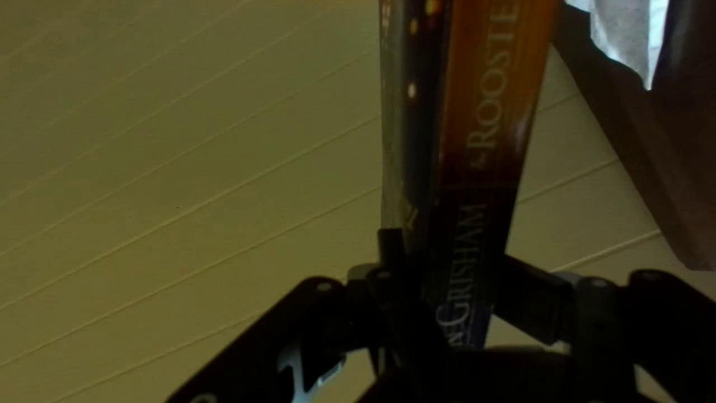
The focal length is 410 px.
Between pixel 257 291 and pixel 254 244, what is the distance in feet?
0.19

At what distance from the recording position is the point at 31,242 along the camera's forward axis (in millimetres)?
566

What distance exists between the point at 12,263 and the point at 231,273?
1.095 ft

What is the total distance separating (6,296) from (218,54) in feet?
1.47

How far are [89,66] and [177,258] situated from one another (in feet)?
0.96

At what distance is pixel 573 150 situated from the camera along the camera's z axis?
42.9 cm

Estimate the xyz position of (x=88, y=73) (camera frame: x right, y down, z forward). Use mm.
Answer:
(-369, -178, 559)

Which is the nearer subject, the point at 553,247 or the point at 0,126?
the point at 553,247

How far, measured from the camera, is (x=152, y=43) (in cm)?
54.1

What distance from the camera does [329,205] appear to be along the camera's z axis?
1.583ft

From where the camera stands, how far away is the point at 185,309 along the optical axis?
0.52 metres

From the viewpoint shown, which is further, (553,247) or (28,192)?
(28,192)

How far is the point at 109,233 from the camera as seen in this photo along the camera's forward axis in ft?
1.78

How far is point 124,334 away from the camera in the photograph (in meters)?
0.53

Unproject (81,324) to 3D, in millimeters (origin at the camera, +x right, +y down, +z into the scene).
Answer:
(-369, 160, 545)

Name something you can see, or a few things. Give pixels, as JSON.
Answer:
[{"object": "book", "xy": [470, 167]}]

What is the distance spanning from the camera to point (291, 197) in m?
0.49
